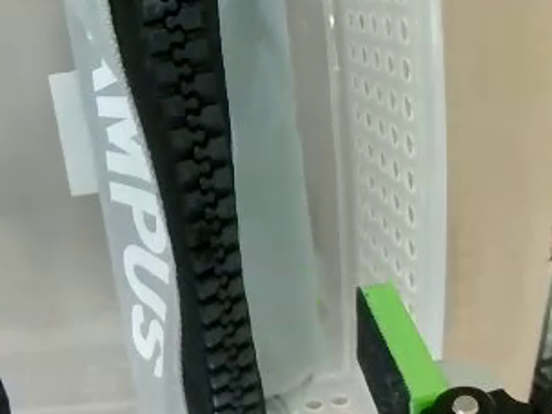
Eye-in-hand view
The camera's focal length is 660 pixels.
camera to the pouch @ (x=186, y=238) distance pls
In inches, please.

6.4 in

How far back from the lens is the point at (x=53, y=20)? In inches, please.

9.0 in

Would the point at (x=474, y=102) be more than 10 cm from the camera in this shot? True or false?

true

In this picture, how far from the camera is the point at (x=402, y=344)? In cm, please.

12.3 cm

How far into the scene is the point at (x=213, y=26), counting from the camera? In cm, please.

15.0 cm

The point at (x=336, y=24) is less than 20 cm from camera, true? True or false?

false

